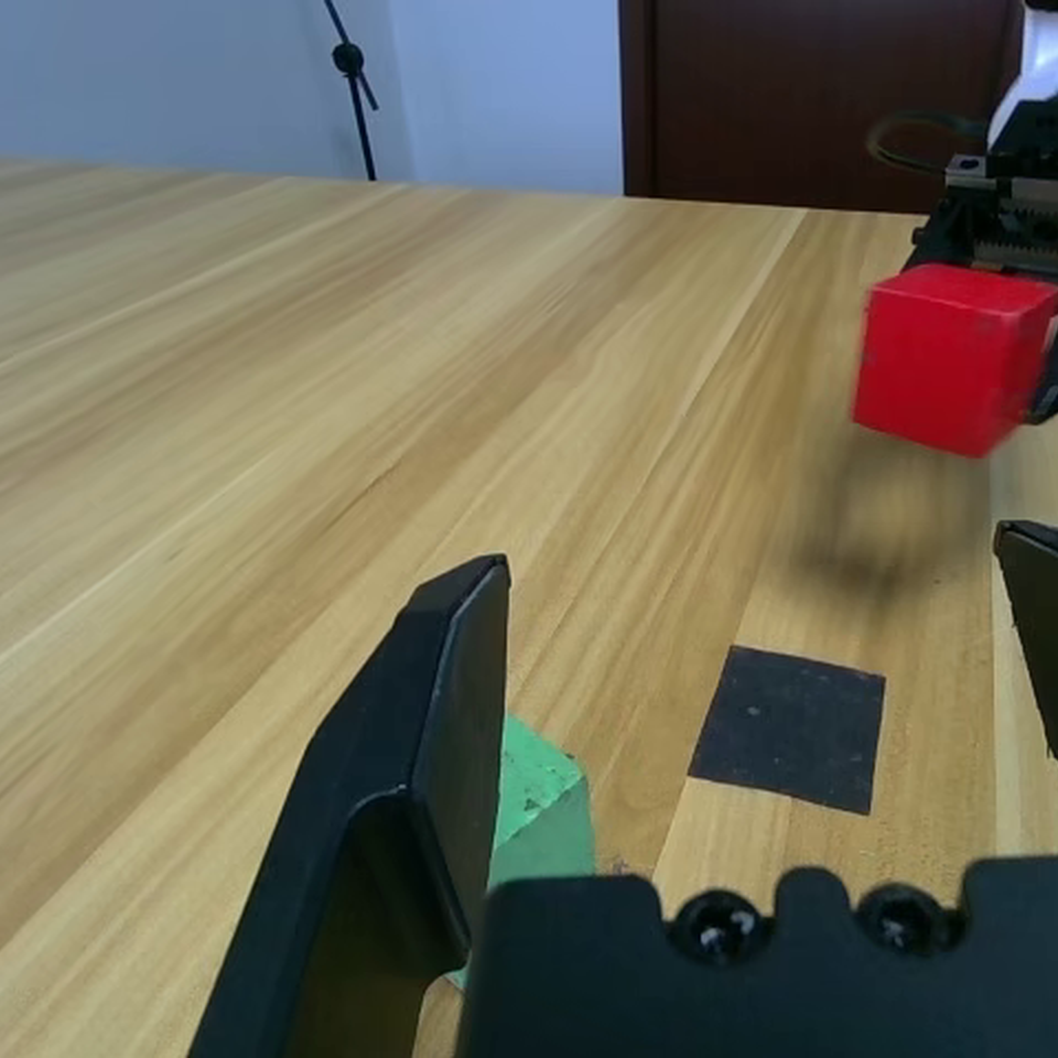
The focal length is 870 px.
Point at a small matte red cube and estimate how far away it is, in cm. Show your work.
Pixel: (953, 336)
Edge pixels: (929, 444), (972, 270)
Apparent size = √((972 − 929)² + (444 − 270)²) = 179 px
True size ≈ 5.0 cm
Distance = focal length × true size / apparent size = 870 × 5.0 / 179 = 24.3 cm
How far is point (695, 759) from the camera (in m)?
0.239
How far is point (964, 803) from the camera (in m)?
0.228
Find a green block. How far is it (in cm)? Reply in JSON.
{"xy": [543, 814], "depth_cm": 18.3}
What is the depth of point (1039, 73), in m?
0.279
